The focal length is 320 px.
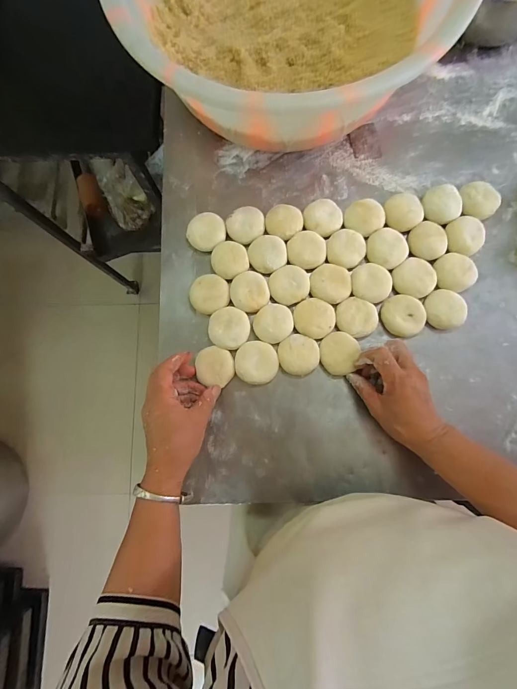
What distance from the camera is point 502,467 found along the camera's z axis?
332 mm

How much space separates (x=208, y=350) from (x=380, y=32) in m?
0.55

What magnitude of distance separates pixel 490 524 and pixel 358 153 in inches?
20.37

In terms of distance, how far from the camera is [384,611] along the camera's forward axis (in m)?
0.20

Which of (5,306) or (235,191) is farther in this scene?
(5,306)

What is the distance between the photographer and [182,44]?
47.1cm

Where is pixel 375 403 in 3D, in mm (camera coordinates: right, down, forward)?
(151, 76, 408)

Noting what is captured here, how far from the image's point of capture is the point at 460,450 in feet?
1.16

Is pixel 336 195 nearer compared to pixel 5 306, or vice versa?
pixel 336 195

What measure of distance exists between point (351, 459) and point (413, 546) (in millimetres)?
195

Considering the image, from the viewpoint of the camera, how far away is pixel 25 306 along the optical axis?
1429 millimetres

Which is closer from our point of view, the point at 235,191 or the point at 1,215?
the point at 235,191

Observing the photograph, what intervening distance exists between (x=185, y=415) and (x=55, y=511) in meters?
1.46

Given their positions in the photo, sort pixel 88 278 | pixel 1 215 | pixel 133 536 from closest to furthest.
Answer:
1. pixel 133 536
2. pixel 1 215
3. pixel 88 278

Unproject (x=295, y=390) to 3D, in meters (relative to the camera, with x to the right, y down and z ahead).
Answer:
(0.053, 0.067, 0.452)

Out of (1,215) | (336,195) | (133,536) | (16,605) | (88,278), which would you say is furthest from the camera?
(88,278)

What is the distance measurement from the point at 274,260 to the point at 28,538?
157.2 cm

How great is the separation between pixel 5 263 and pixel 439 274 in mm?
1660

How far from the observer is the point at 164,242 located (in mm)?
499

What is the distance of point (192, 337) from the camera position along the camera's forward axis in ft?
1.54

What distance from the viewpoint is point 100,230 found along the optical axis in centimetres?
94.8

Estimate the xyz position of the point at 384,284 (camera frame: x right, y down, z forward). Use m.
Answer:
(0.180, -0.086, 0.453)

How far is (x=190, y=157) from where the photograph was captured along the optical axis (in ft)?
1.69
